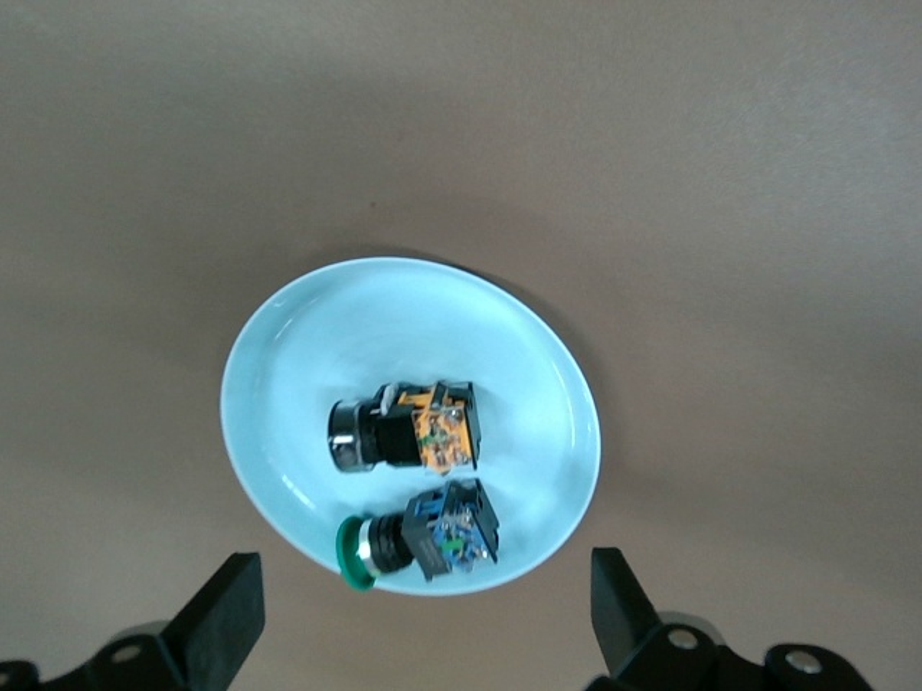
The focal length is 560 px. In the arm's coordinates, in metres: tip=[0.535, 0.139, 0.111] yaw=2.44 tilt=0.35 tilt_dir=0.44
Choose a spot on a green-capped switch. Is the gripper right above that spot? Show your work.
Green-capped switch: at (425, 533)
Where the gripper would land: (474, 404)
Offset right in the picture ≈ -0.023 m
Offset up in the picture ≈ -0.067 m
Picture right, in the arm's axes = (cos(yaw), sin(yaw)) = (cos(2.44), sin(2.44)) = (-0.764, 0.645)
Picture up, in the arm's axes = (-sin(yaw), cos(yaw)) = (-0.645, -0.764)
Move = offset right * picture right + offset up * picture up = -0.023 * (-0.764, 0.645) + (-0.067) * (-0.645, -0.764) = (0.061, 0.036) m
New position = tip + move = (0.535, 0.139) + (0.061, 0.036) = (0.596, 0.175) m
Distance to move = sqrt(0.061^2 + 0.036^2) = 0.071 m
Lined up (within 0.02 m)? 0.071 >= 0.02, so no
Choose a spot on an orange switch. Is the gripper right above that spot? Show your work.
Orange switch: at (425, 428)
Where the gripper would land: (474, 404)
Offset right in the picture ≈ -0.021 m
Offset up in the picture ≈ -0.008 m
Picture right, in the arm's axes = (cos(yaw), sin(yaw)) = (cos(2.44), sin(2.44)) = (-0.764, 0.645)
Picture up, in the arm's axes = (-sin(yaw), cos(yaw)) = (-0.645, -0.764)
Move = offset right * picture right + offset up * picture up = -0.021 * (-0.764, 0.645) + (-0.008) * (-0.645, -0.764) = (0.021, -0.007) m
New position = tip + move = (0.535, 0.139) + (0.021, -0.007) = (0.556, 0.132) m
Distance to move = sqrt(0.021^2 + (-0.007)^2) = 0.022 m
Lined up (within 0.02 m)? 0.022 >= 0.02, so no
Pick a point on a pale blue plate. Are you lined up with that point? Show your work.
Pale blue plate: at (287, 346)
Where the gripper would land: (474, 404)
Offset right in the picture ≈ -0.095 m
Offset up in the picture ≈ 0.018 m
Picture right, in the arm's axes = (cos(yaw), sin(yaw)) = (cos(2.44), sin(2.44)) = (-0.764, 0.645)
Picture up, in the arm's axes = (-sin(yaw), cos(yaw)) = (-0.645, -0.764)
Move = offset right * picture right + offset up * picture up = -0.095 * (-0.764, 0.645) + 0.018 * (-0.645, -0.764) = (0.061, -0.075) m
New position = tip + move = (0.535, 0.139) + (0.061, -0.075) = (0.596, 0.064) m
Distance to move = sqrt(0.061^2 + (-0.075)^2) = 0.097 m
Lined up (within 0.02 m)? 0.097 >= 0.02, so no
